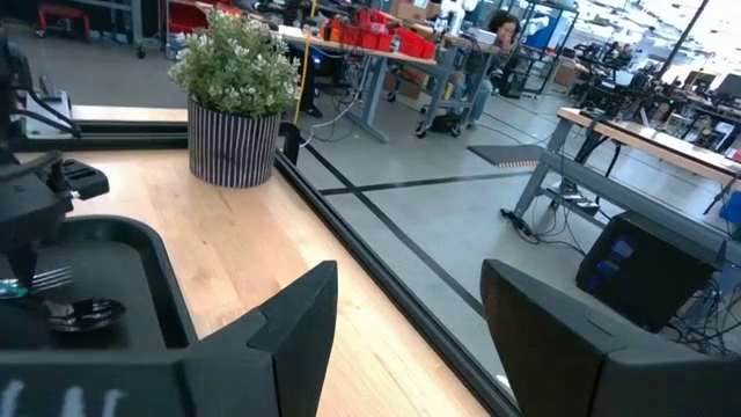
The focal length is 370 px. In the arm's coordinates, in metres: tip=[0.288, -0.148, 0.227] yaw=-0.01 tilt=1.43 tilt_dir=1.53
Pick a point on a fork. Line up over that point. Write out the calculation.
Fork: pixel (52, 278)
Where the gripper would land: below the image
Gap right in the image ≈ -0.271 m
Gap up in the image ≈ 0.189 m
Image right, in the arm's axes = (cos(yaw), sin(yaw)) = (cos(-0.01), sin(-0.01)) = (1.000, -0.010)
Image up, in the arm's axes = (-sin(yaw), cos(yaw)) = (0.010, 1.000)
Move = gap right · image right + gap up · image up = -0.271 · (1.000, -0.010) + 0.189 · (0.010, 1.000) = (-0.269, 0.192) m
Target = tip + move = (0.288, -0.148) + (-0.269, 0.192) = (0.019, 0.044) m
Distance to move = √((-0.269)² + 0.192²) = 0.330 m
Lined up before the move (within 0.02 m)? 0.330 ≥ 0.02, so no
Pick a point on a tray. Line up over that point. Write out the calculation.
Tray: pixel (109, 247)
Where the gripper would land: below the image
Gap right in the image ≈ -0.253 m
Gap up in the image ≈ 0.247 m
Image right, in the arm's axes = (cos(yaw), sin(yaw)) = (cos(-0.01), sin(-0.01)) = (1.000, -0.010)
Image up, in the arm's axes = (-sin(yaw), cos(yaw)) = (0.010, 1.000)
Move = gap right · image right + gap up · image up = -0.253 · (1.000, -0.010) + 0.247 · (0.010, 1.000) = (-0.251, 0.250) m
Target = tip + move = (0.288, -0.148) + (-0.251, 0.250) = (0.037, 0.102) m
Distance to move = √((-0.251)² + 0.250²) = 0.354 m
Lined up before the move (within 0.02 m)? 0.354 ≥ 0.02, so no
